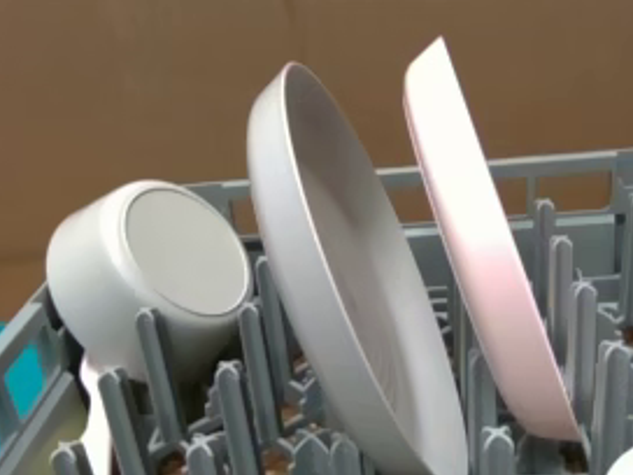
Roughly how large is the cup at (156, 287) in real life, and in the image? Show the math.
True size ≈ 10.5 cm
Opposite edges: (103, 196), (203, 369)
Apparent size = √((203 − 103)² + (369 − 196)²) = 200 px
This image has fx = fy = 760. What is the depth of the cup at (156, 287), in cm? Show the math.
Depth = focal length × true size ÷ apparent size = 760 × 10.5 ÷ 200 = 39.9 cm
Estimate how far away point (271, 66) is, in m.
0.586
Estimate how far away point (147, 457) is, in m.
0.362
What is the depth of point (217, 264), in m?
0.422
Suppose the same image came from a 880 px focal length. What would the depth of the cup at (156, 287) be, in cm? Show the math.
Depth = focal length × true size ÷ apparent size = 880 × 10.5 ÷ 200 = 46.2 cm
